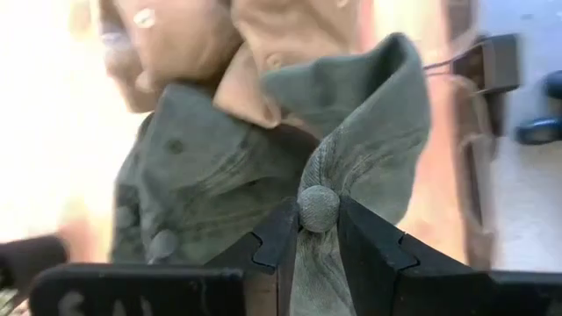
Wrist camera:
- How much reach is still needed along the approach axis to get level with the dark green hat @ (369, 132)?
- about 0.9 centimetres
- Lining up with the top button @ (318, 209) — what's the left/right and up/down move for the gripper?
- right 0.2 centimetres, then up 0.8 centimetres
- From the camera's perspective on the wrist, up or down to point at the dark green hat @ (369, 132)?
- up
